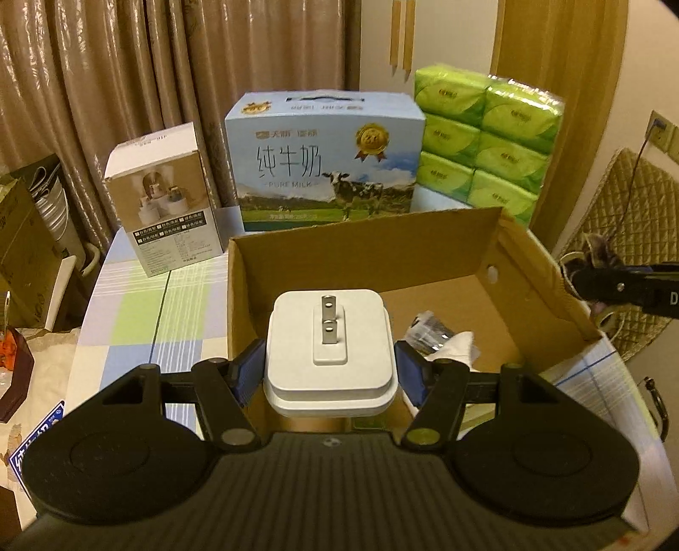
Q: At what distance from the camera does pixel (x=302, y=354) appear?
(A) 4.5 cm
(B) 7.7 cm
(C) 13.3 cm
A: C
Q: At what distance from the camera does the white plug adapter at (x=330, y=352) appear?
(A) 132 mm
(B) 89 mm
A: A
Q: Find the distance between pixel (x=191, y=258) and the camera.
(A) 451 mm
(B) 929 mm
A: A
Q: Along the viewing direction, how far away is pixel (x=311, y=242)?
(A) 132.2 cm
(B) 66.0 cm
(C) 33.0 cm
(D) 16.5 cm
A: C
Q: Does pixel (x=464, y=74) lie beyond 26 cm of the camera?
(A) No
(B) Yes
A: B
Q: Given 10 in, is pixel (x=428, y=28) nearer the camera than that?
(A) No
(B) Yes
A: A
